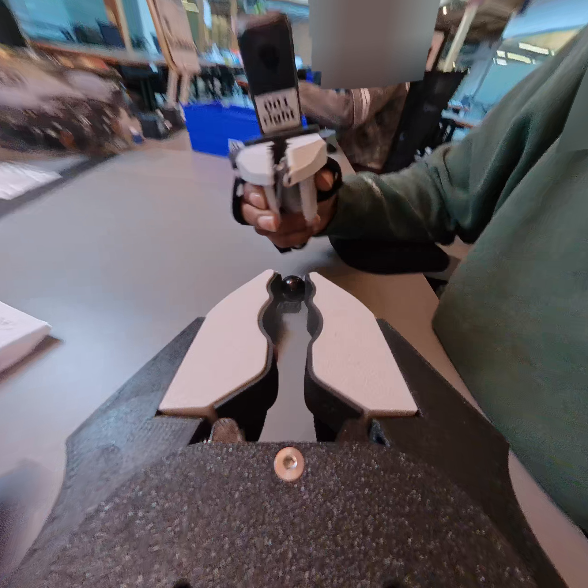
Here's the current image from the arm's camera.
What's nearer the camera in this picture, the green sleeve at column 445, row 190 or the blurred box at column 57, row 105? Tell me briefly.
the green sleeve
how far away is the white booklet at column 19, row 334 from the camera in this shot
No need to be exact. Answer in a sentence.
That's 0.19 meters.
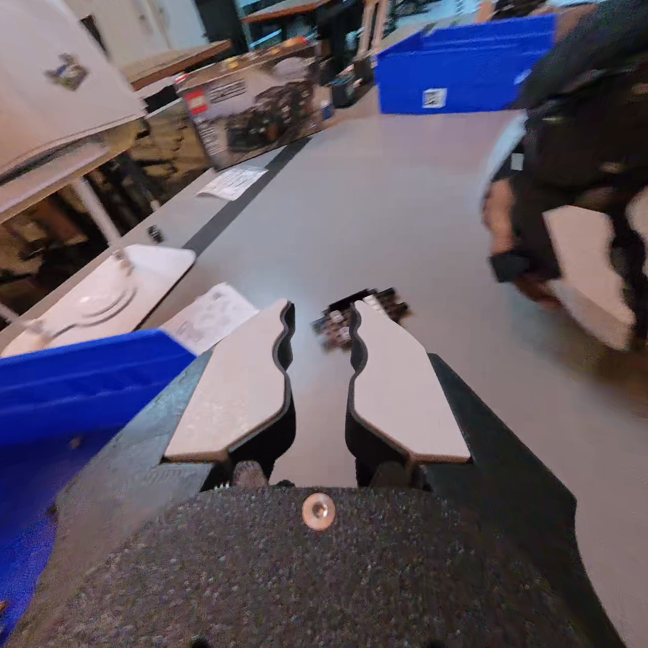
What's nearer the camera in this picture, pixel column 198, row 194 or the table at column 368, row 196? Tell me briefly.
the table at column 368, row 196
how far away is pixel column 270, row 321 from the camera in this shot
No need to be exact. Answer in a sentence.
That's 0.11 meters.
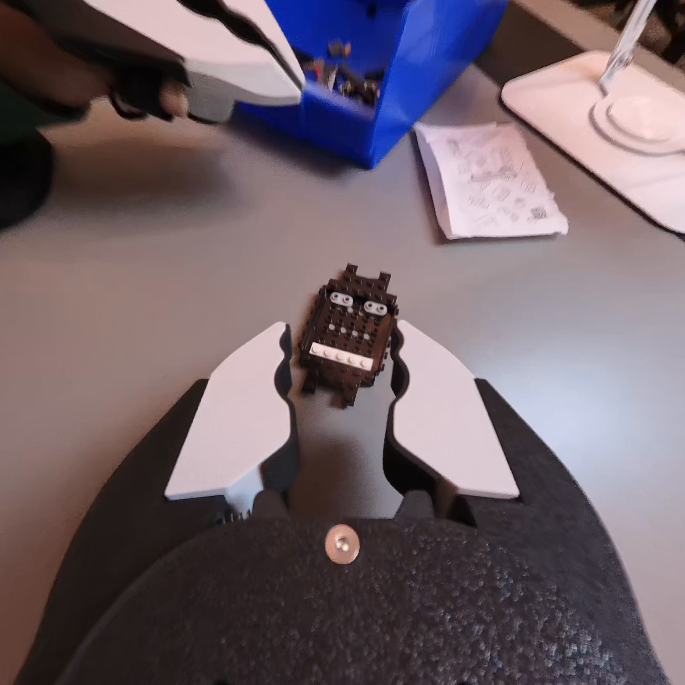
What's nearer the camera in this picture, pixel column 609, row 109 or pixel column 325, row 130? Tell me briefly.
pixel column 325, row 130
how far away is the black brick assembly at column 346, row 333 from the camera in this shot
No need to be exact. Answer in a sentence.
That's 0.19 meters.
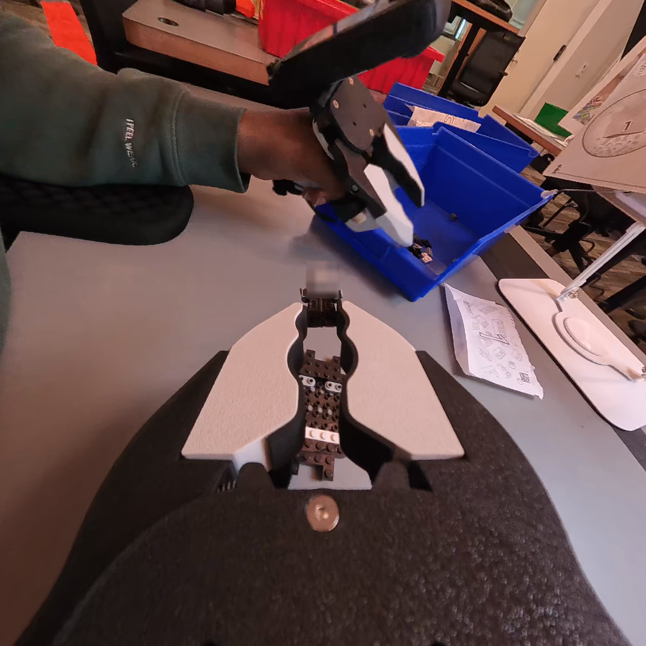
how far away is pixel column 227, row 74 from the camera in this shot
No need to be exact. Answer in a sentence.
That's 0.54 meters.
